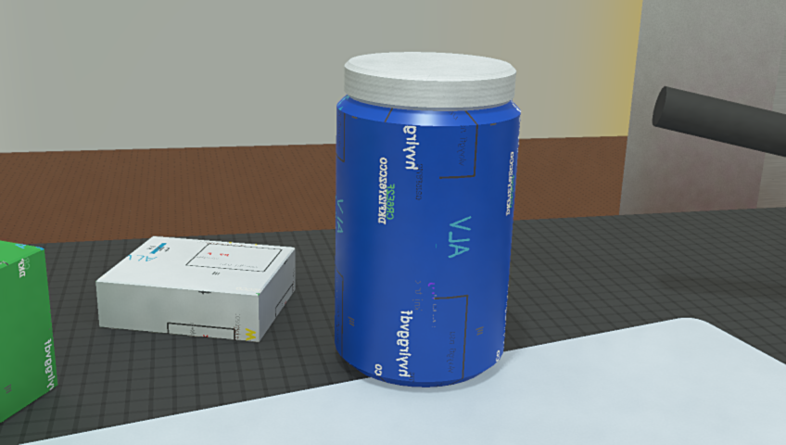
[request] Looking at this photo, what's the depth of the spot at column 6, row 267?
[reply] 361 mm
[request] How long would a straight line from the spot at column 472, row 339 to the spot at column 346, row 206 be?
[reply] 83 mm
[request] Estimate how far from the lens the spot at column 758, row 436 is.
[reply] 378 mm
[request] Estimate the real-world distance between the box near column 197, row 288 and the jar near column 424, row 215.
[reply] 136 mm
